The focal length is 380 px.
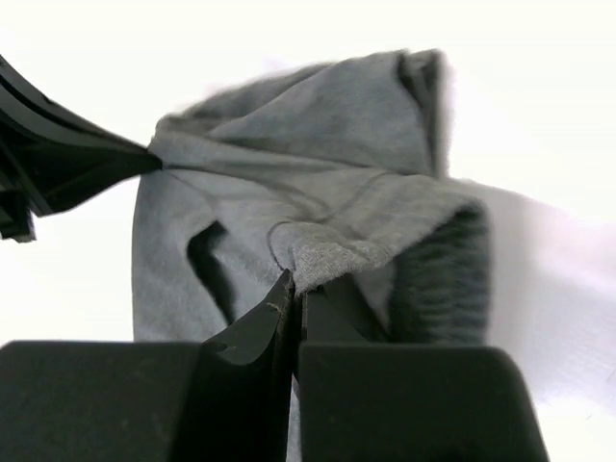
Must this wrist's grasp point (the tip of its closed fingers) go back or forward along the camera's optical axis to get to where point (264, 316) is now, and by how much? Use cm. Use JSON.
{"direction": "back", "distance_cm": 5.3}

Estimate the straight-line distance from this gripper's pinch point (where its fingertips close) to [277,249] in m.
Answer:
0.024

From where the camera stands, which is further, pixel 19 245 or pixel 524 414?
pixel 19 245

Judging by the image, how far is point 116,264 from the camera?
1.220ft

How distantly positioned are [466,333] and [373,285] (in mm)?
49

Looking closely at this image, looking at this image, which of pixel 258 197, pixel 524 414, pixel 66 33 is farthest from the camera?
pixel 66 33

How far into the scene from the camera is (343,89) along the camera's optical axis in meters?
0.201

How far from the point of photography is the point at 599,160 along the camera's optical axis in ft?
0.526

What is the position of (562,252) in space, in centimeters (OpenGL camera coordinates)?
(11.2, -1.1, -17.1)

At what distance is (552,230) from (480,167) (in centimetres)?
4.4

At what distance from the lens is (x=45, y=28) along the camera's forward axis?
40.4cm

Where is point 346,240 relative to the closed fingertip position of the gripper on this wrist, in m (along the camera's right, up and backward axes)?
(0.019, 0.014, -0.014)

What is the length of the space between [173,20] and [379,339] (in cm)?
28.4

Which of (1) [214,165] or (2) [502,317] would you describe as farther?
(1) [214,165]

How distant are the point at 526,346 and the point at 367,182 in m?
0.112

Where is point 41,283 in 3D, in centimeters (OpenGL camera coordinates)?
(-35.0, -7.0, -47.6)

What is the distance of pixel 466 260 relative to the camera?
0.176 metres

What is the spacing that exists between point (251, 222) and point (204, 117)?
11.6 centimetres

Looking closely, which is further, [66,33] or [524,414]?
[66,33]

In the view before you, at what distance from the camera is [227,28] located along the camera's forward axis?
0.871ft

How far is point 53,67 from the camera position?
0.404 meters

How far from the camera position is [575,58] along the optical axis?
162 mm

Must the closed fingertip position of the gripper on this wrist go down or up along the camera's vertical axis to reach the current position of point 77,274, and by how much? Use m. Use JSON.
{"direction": "down", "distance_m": 0.033}

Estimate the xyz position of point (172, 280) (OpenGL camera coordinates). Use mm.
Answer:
(-102, -37, -268)

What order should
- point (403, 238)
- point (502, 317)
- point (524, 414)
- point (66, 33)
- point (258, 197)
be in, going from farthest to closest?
point (66, 33) → point (258, 197) → point (502, 317) → point (403, 238) → point (524, 414)

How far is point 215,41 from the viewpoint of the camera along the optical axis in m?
0.273

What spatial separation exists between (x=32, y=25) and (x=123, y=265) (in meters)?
0.300
